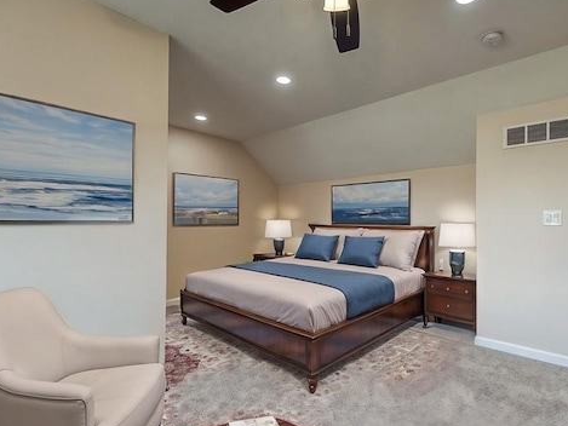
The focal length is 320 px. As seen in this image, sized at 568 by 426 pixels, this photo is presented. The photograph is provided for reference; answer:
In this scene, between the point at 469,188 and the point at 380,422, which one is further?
the point at 469,188

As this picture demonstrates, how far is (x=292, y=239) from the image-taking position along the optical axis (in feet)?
20.2

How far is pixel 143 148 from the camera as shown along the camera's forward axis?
261 centimetres

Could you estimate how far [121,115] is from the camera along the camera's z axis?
2.50 m

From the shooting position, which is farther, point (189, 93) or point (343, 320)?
point (189, 93)

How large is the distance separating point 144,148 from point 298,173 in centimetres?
351

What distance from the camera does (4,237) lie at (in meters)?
2.07

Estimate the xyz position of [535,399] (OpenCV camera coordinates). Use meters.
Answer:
(1.79, 1.33, 2.09)

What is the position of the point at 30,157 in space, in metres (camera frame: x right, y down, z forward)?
(-1.50, -0.33, 2.16)

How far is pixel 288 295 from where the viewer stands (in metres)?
2.76

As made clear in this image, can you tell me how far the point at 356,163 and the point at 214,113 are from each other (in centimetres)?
216

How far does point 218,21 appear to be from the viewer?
2461mm

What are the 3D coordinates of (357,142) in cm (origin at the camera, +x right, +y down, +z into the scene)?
(107, -100, 450)

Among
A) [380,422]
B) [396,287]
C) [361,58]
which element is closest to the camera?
[380,422]

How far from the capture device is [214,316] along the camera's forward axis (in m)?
3.48

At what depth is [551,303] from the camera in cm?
260

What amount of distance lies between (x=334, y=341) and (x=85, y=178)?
2.17 meters

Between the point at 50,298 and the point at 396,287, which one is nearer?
the point at 50,298

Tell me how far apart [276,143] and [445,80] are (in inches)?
115

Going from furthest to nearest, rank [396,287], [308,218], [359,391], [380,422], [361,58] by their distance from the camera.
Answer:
[308,218] → [396,287] → [361,58] → [359,391] → [380,422]

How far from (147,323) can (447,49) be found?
3.24 meters

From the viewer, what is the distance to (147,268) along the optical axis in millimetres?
2623

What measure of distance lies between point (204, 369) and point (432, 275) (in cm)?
260
